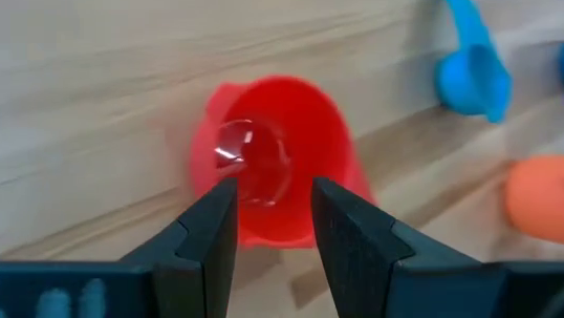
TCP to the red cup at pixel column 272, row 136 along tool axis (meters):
0.083
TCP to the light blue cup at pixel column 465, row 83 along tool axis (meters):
0.160
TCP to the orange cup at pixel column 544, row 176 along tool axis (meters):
0.164
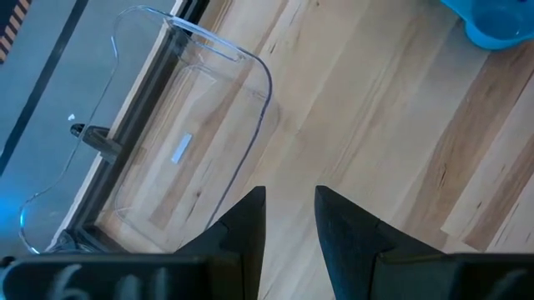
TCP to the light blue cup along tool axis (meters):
0.206
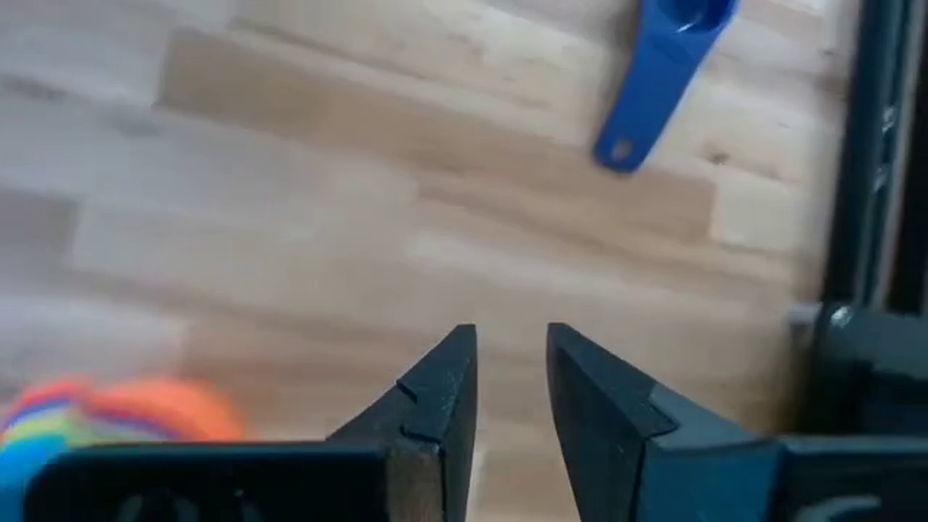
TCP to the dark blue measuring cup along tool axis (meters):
0.189
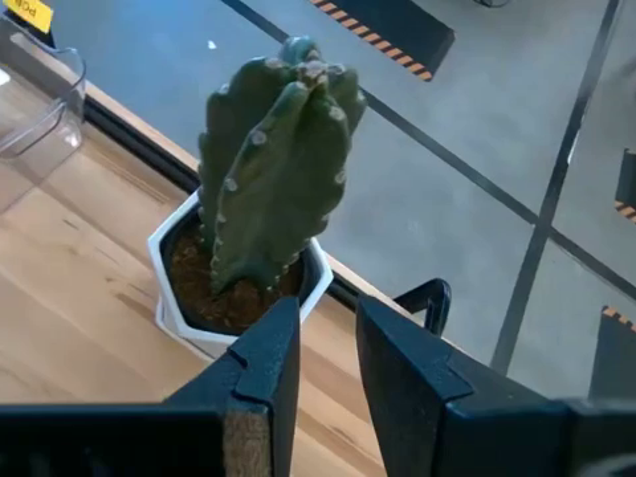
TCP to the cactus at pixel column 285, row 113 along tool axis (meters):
0.049
